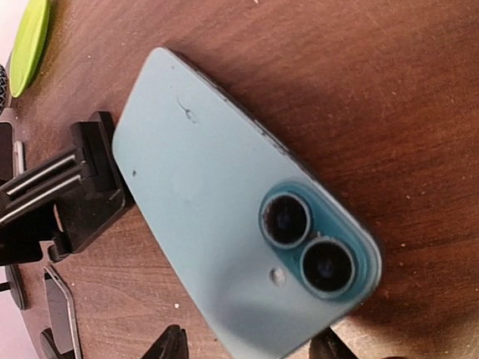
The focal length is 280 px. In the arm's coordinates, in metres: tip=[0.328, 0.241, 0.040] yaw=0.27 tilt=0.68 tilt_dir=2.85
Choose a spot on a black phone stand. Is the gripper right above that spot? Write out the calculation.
Black phone stand: pixel (31, 207)
Going straight down, the gripper lands at: (247, 338)
Error right in the picture ≈ -0.137 m
Error up in the picture ≈ 0.041 m
Picture right, in the arm's axes = (cos(yaw), sin(yaw)) = (cos(0.27), sin(0.27)) = (0.964, 0.267)
Picture up, in the arm's axes = (-sin(yaw), cos(yaw)) = (-0.267, 0.964)
Move = error right * picture right + error up * picture up = -0.137 * (0.964, 0.267) + 0.041 * (-0.267, 0.964) = (-0.143, 0.003) m
Goal = tip + move = (0.328, 0.241) + (-0.143, 0.003) = (0.185, 0.244) m
Length of the move = sqrt((-0.143)^2 + 0.003^2) = 0.143 m
Lined up (within 0.02 m)? 0.143 >= 0.02, so no
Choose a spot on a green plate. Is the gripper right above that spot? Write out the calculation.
Green plate: pixel (31, 37)
Going straight down, the gripper lands at: (247, 338)
Error right in the picture ≈ -0.339 m
Error up in the picture ≈ 0.245 m
Picture right, in the arm's axes = (cos(yaw), sin(yaw)) = (cos(0.27), sin(0.27)) = (0.964, 0.267)
Picture up, in the arm's axes = (-sin(yaw), cos(yaw)) = (-0.267, 0.964)
Move = error right * picture right + error up * picture up = -0.339 * (0.964, 0.267) + 0.245 * (-0.267, 0.964) = (-0.392, 0.146) m
Goal = tip + move = (0.328, 0.241) + (-0.392, 0.146) = (-0.064, 0.387) m
Length of the move = sqrt((-0.392)^2 + 0.146^2) = 0.418 m
Lined up (within 0.02 m)? 0.418 >= 0.02, so no
